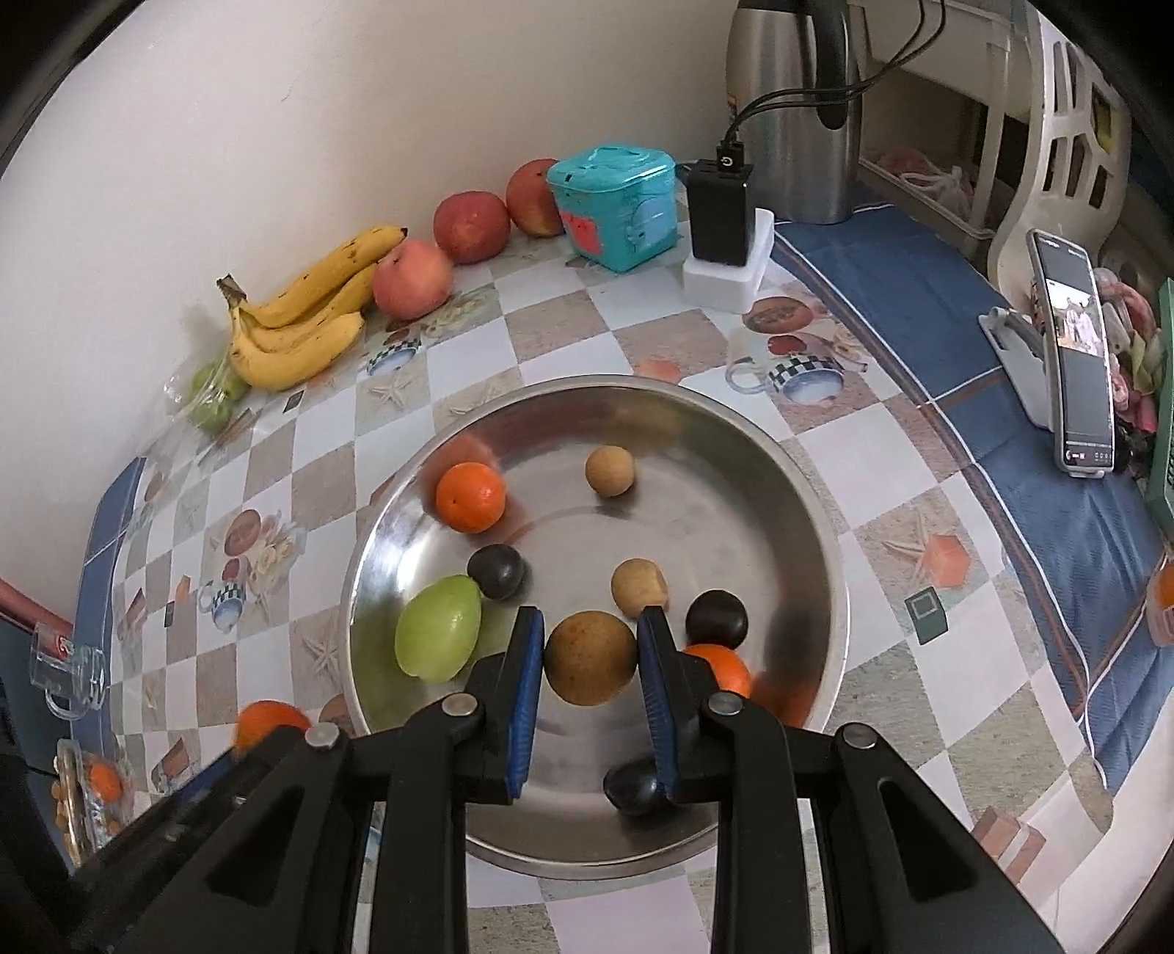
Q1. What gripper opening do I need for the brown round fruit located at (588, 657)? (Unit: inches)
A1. 1.0

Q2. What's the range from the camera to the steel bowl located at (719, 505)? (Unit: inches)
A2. 8.4

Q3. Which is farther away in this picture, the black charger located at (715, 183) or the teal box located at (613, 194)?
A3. teal box

